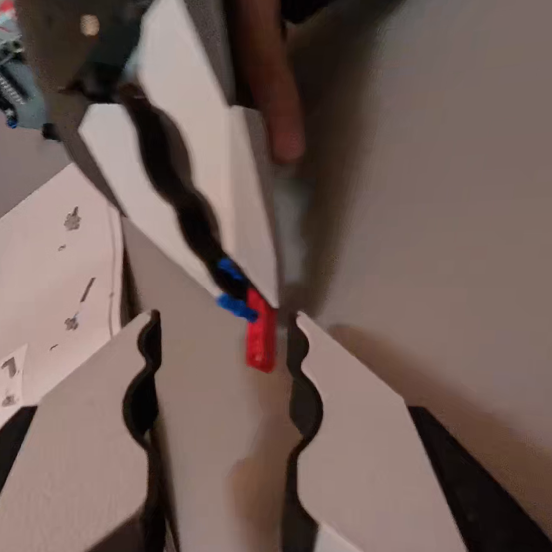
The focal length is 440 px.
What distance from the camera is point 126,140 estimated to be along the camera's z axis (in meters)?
0.171

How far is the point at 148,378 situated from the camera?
98 millimetres

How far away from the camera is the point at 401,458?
80 millimetres

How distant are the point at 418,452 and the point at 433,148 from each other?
5.83 inches

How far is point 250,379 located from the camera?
17.7 centimetres

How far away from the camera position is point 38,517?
0.060 meters

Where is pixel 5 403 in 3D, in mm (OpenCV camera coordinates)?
(-144, 67, 208)

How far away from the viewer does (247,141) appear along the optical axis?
0.149 meters

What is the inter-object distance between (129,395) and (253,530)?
8.9 cm

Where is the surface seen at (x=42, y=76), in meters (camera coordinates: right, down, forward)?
(-0.093, -0.077, 0.182)

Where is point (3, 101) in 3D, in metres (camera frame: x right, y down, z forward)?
(-0.190, -0.117, 0.311)

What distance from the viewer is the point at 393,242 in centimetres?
18.4

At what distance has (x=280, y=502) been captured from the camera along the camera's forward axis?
0.480ft

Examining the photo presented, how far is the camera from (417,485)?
0.074 metres
